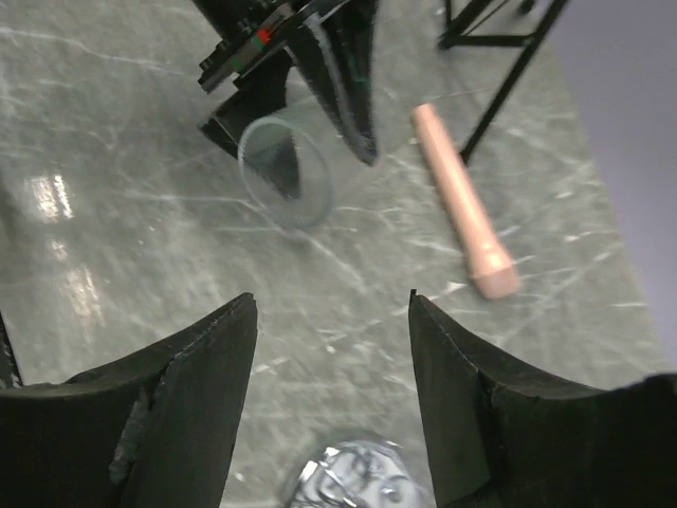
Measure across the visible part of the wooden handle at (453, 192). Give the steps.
True span ≈ 22.9 cm
Opposite edges: (413, 113), (505, 295)
Span in pixels = sqrt((505 - 413)^2 + (295 - 113)^2) = 204 px
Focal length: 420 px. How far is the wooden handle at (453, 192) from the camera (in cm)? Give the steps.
Depth = focal length * true span / span in pixels = 420 * 22.9 / 204 = 47.1 cm
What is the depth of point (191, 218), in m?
0.399
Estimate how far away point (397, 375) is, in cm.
44.4
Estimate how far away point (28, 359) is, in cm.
34.2
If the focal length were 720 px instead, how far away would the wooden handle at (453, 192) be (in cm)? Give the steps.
Depth = focal length * true span / span in pixels = 720 * 22.9 / 204 = 80.8 cm
